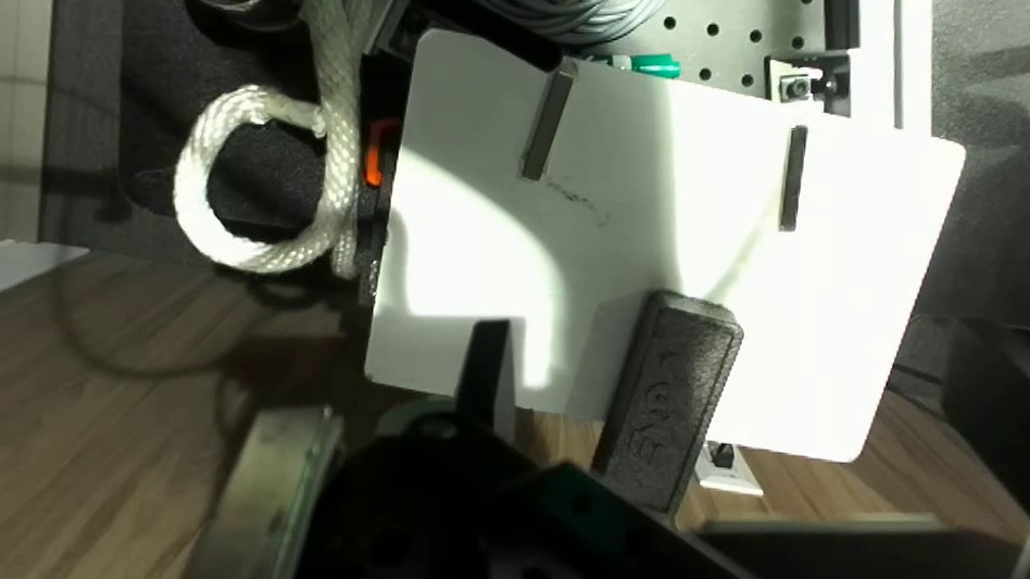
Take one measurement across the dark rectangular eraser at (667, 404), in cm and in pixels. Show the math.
True size ≈ 5.6 cm
Edges: (616, 387), (712, 419)
Size in the image = sqrt((712 - 616)^2 + (419 - 387)^2) = 101 px
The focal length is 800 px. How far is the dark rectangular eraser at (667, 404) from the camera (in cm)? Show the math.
Distance = focal length * true size / size in the image = 800 * 5.6 / 101 = 44.4 cm
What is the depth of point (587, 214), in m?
0.436
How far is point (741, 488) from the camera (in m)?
1.035
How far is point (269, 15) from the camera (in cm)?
43.4
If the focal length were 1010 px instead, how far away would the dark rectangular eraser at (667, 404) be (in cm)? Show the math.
Distance = focal length * true size / size in the image = 1010 * 5.6 / 101 = 56.0 cm
